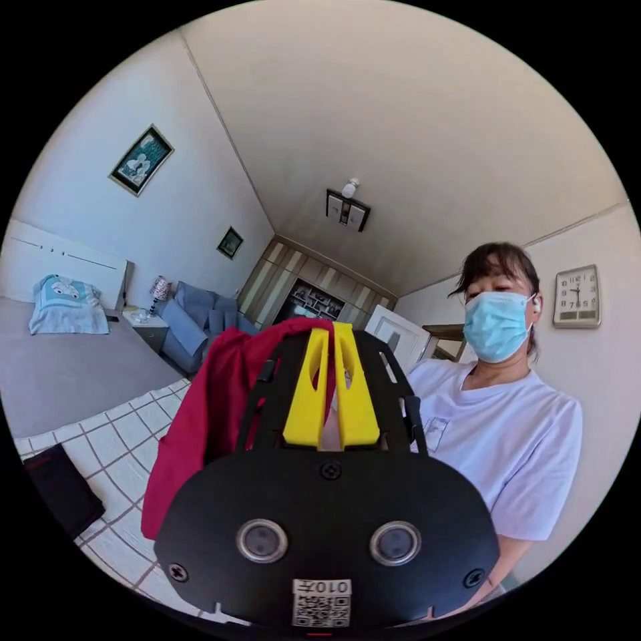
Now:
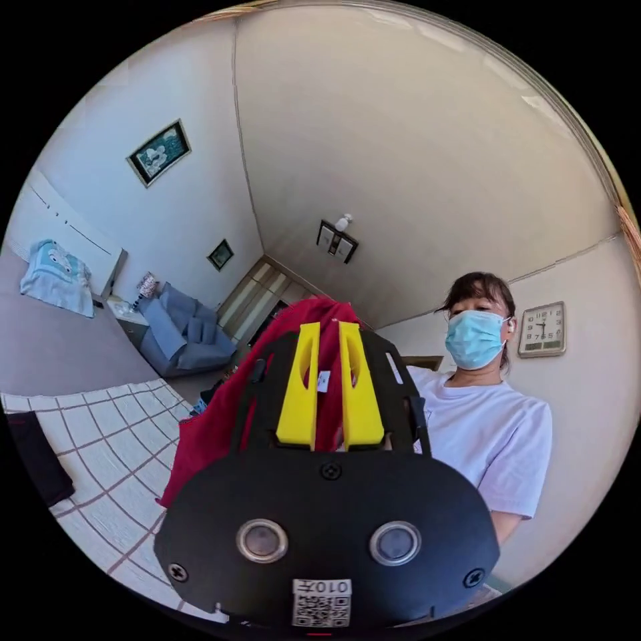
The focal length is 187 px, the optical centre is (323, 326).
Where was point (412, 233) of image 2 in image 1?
[427, 191]
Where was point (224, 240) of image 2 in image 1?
[231, 228]
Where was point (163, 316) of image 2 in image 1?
[181, 315]
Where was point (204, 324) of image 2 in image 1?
[225, 314]
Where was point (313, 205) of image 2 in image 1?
[318, 177]
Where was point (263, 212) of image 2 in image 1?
[265, 193]
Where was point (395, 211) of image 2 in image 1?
[404, 169]
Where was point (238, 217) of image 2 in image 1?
[240, 202]
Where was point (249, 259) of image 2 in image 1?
[260, 242]
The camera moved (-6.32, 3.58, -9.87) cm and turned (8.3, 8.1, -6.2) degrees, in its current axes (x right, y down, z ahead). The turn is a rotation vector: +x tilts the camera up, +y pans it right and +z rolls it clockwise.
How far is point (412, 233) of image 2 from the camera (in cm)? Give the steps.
Match in image 1: (427, 191)
Lens distortion: too large to triangulate
Estimated depth ~ 183.9 cm
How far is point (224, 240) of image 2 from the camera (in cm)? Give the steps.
Match in image 1: (231, 228)
Lens distortion: too large to triangulate
Estimated depth ~ 279.0 cm
